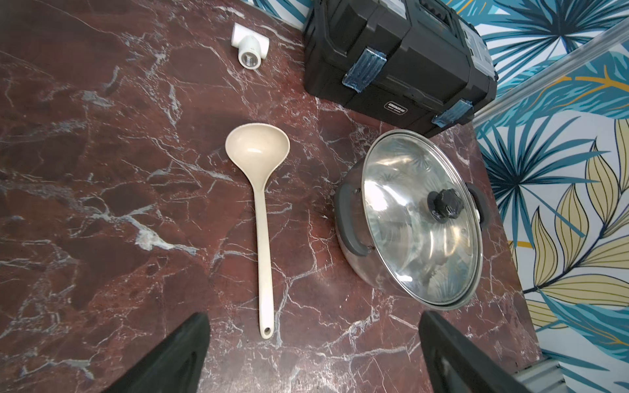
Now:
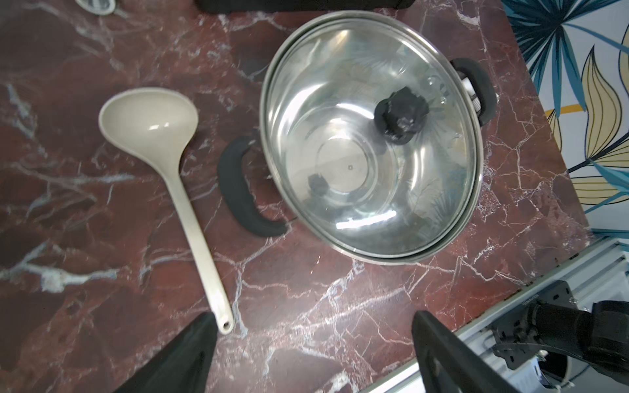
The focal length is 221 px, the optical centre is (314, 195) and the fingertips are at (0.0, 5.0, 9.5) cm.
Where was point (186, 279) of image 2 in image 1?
[247, 277]
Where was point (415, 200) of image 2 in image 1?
[429, 269]
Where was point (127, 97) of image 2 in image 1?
[257, 126]
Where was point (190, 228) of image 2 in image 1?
[261, 235]
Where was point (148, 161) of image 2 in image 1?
[245, 173]
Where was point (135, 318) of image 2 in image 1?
[198, 297]
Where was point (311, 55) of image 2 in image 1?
[392, 148]
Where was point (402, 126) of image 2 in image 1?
[448, 211]
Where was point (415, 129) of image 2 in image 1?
[455, 216]
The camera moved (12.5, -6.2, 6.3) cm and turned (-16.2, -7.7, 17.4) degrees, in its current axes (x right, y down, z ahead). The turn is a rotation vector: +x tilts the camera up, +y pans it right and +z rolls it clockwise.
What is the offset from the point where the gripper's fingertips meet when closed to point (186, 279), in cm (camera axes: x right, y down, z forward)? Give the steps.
In image 1: (247, 277)
Lens distortion: small
Corrected for the turn = (247, 277) rotated by (16.2, 7.7, -17.4) degrees = (297, 221)
Disparity in x = 297 - 186 = 111 px
Pixels from centre = 297 - 314 = -17 px
Depth = (focal length · move right - pixels from centre · move ahead) / disparity = (221 · 12.5 - (-17) · 6.3) / 111 = (2762.5 - (-107.1)) / 111 = 2869.6 / 111 = 25.9 cm
Right of the camera ≈ -15.0 cm
Down from the camera ≈ 9.3 cm
Offset = (right, down, depth) - fingertips = (-15.0, 9.3, 25.9) - (0.0, 5.0, 9.5) = (-15.0, 4.3, 16.4) cm
Is that point where the fingertips would close? no
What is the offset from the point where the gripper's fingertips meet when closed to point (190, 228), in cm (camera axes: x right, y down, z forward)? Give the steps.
In image 1: (261, 235)
Lens distortion: small
Corrected for the turn = (261, 235) rotated by (16.2, 7.7, -17.4) degrees = (297, 182)
Disparity in x = 297 - 190 = 107 px
Pixels from centre = 297 - 314 = -17 px
Depth = (focal length · move right - pixels from centre · move ahead) / disparity = (221 · 12.5 - (-17) · 6.3) / 107 = (2762.5 - (-107.1)) / 107 = 2869.6 / 107 = 26.8 cm
Right of the camera ≈ -15.1 cm
Down from the camera ≈ 3.8 cm
Offset = (right, down, depth) - fingertips = (-15.1, 3.8, 26.8) - (0.0, 5.0, 9.5) = (-15.1, -1.2, 17.3) cm
Is that point where the fingertips would close? no
